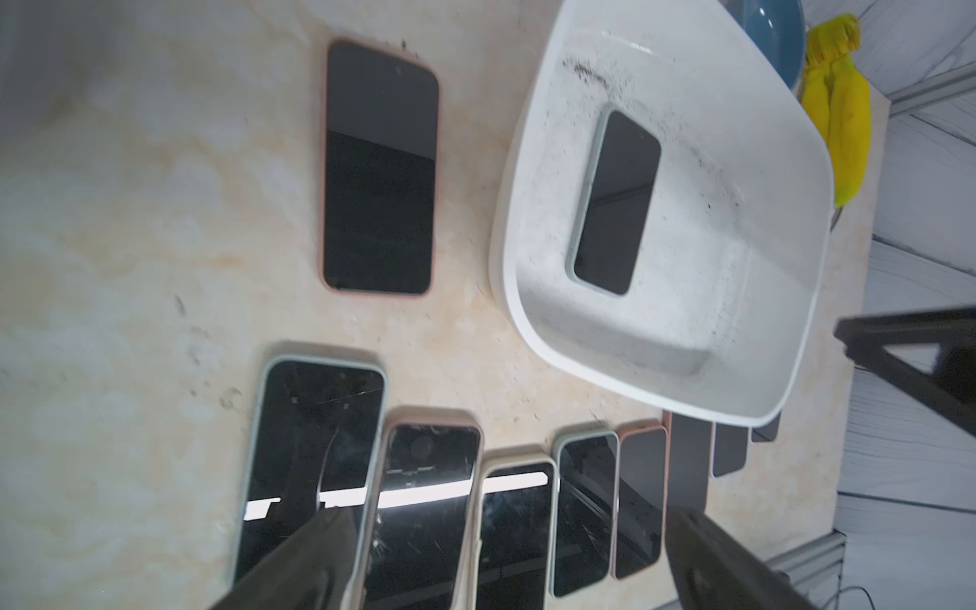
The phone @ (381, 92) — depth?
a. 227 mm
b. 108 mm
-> a.
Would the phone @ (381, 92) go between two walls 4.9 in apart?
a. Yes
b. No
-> a.
